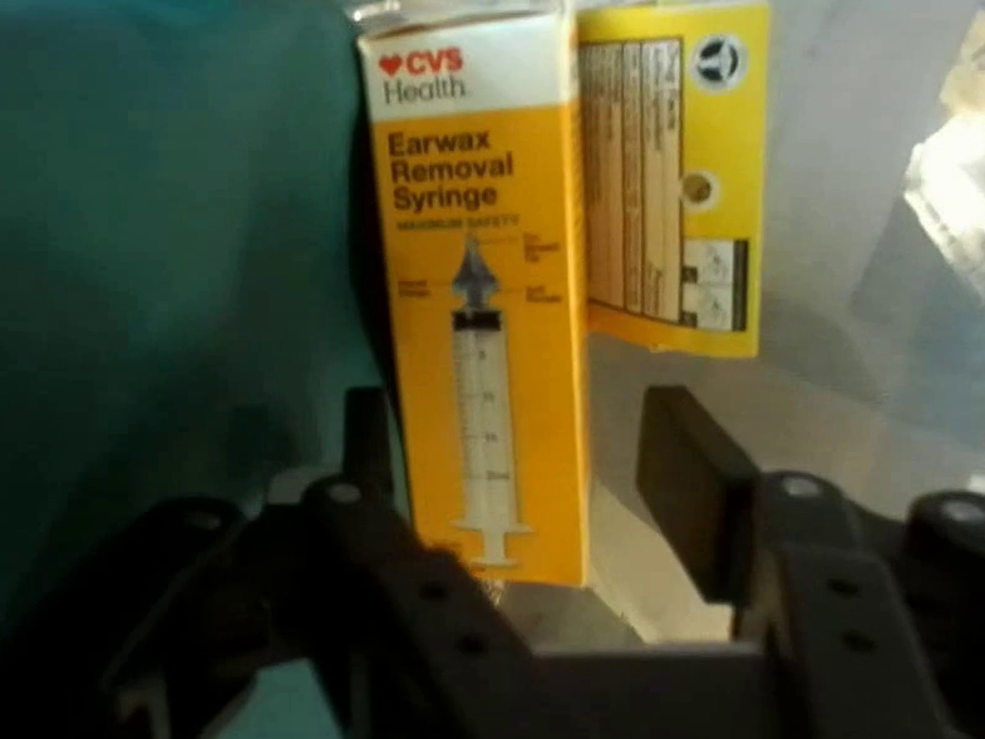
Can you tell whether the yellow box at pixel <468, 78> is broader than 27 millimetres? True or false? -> True
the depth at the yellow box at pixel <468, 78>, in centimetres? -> 19.4
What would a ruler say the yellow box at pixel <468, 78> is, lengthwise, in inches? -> 5.2
